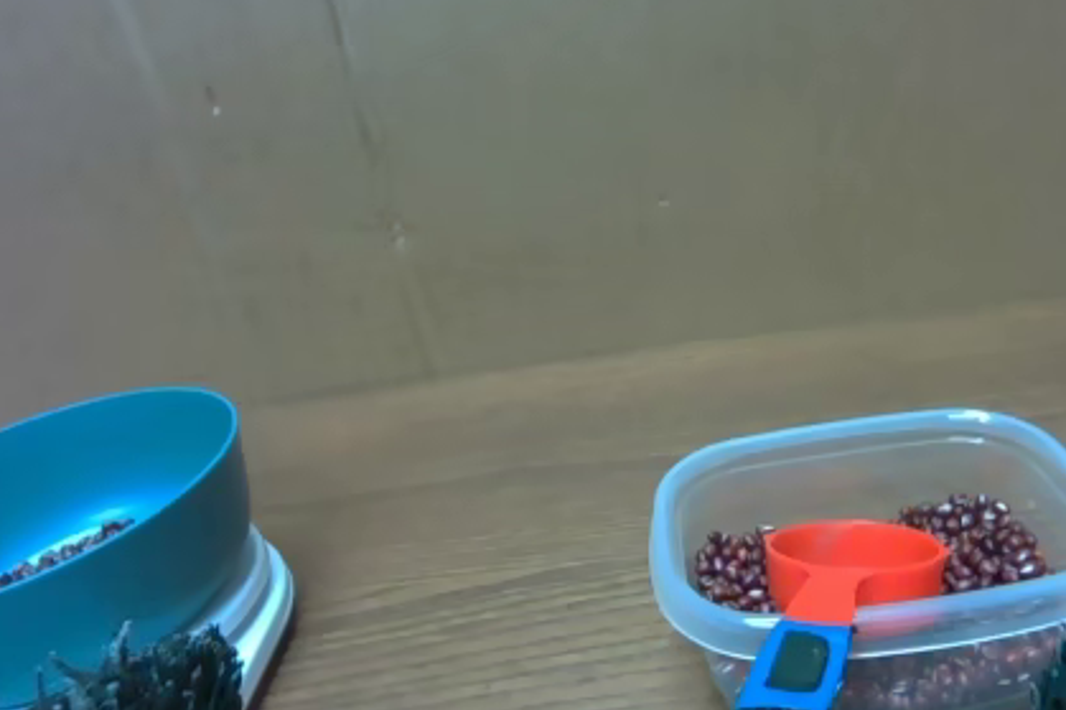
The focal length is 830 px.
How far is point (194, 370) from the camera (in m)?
0.65
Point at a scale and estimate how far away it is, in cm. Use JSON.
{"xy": [250, 609], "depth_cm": 36.7}
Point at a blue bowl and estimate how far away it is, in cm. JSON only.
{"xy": [131, 454], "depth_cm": 42.3}
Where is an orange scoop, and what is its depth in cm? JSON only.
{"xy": [843, 545], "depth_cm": 31.5}
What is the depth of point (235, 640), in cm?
36.0
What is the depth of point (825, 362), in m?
0.57
